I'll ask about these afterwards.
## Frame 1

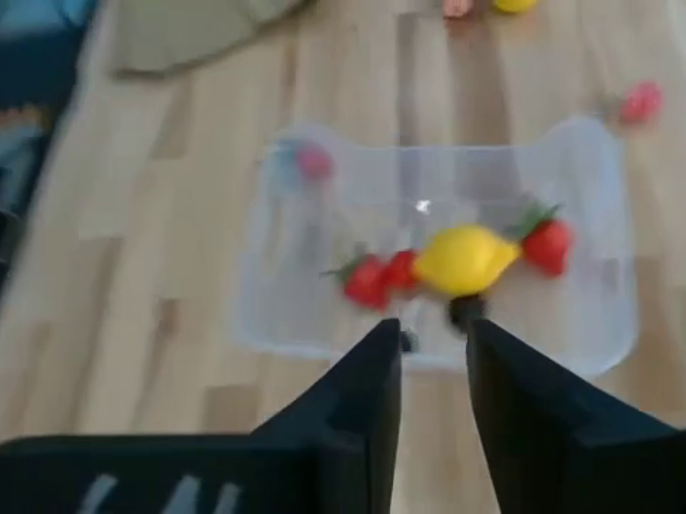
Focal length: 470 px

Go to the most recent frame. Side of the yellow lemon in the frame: right.
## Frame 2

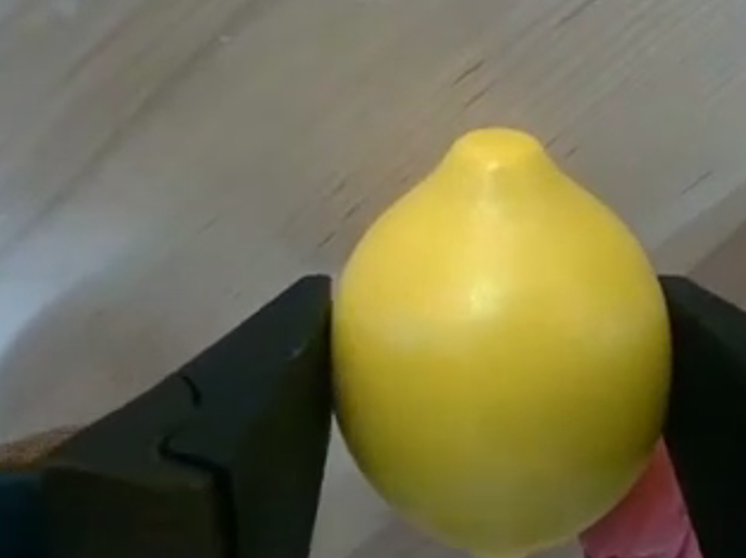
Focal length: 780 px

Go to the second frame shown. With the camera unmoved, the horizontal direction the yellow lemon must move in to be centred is left.
